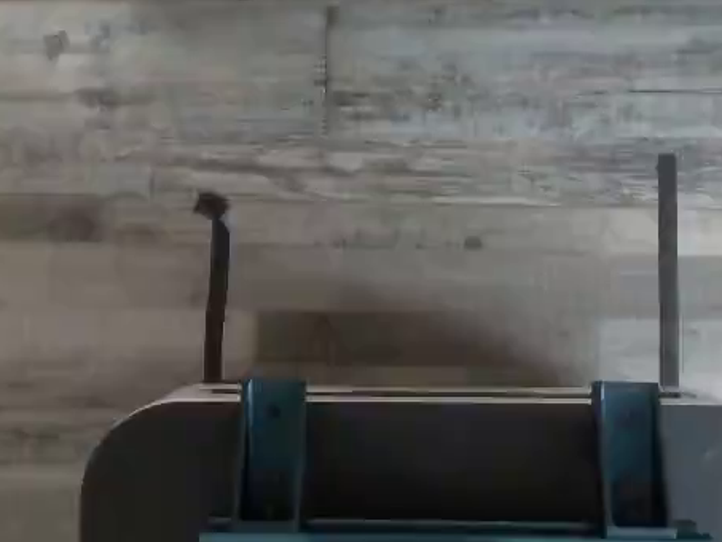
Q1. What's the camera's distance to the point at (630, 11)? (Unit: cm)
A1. 97.6 cm

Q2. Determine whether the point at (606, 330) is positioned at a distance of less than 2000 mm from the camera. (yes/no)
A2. yes

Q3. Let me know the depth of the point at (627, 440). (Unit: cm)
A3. 61.6 cm

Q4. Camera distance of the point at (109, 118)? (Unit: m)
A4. 1.000 m

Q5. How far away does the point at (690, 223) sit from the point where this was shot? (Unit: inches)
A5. 38.2 in

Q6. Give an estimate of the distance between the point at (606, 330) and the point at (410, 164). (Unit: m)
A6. 0.262 m

